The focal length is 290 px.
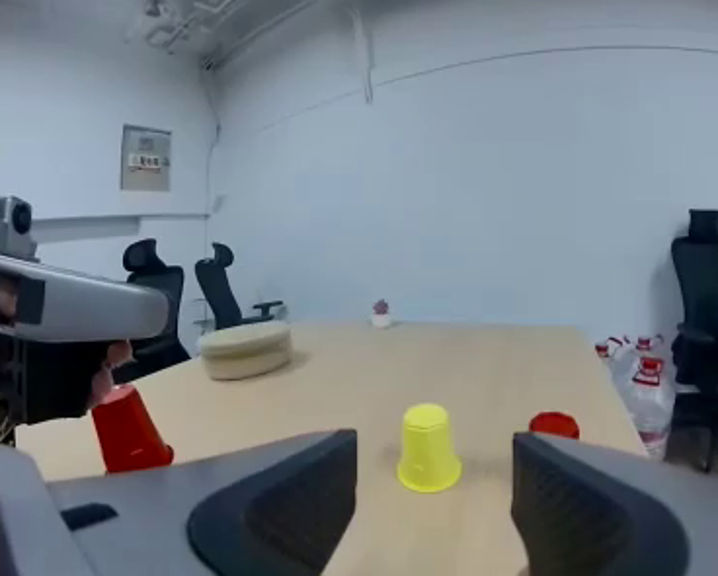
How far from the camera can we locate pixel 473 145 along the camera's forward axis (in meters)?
1.51

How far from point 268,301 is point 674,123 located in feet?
10.24

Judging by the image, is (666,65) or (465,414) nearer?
(465,414)

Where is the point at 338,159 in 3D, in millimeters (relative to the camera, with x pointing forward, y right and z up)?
(2027, -168, 908)

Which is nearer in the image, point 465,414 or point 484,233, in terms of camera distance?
point 465,414

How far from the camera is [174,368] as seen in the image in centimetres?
74.2

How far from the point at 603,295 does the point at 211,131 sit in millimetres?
3580

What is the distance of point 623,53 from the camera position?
93.4 cm

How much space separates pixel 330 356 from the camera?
2.383 ft

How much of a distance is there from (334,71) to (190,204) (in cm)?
173.4

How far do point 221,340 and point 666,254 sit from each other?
192.4 centimetres

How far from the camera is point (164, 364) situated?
5.010 ft

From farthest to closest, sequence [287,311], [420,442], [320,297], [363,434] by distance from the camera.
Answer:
[287,311]
[320,297]
[363,434]
[420,442]

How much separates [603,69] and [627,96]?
20.7 cm

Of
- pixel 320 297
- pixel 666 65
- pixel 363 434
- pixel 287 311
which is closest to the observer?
pixel 363 434

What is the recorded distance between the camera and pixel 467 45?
143.1 centimetres

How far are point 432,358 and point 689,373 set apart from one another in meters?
1.22

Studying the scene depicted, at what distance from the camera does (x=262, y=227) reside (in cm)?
252.5

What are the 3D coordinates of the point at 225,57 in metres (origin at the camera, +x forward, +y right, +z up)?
(2.513, -1.444, 2.260)

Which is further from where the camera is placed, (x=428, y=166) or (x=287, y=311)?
(x=287, y=311)

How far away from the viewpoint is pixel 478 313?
1.63m

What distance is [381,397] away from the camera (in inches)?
19.24

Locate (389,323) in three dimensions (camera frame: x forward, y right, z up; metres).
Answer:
(0.939, 0.095, -0.113)
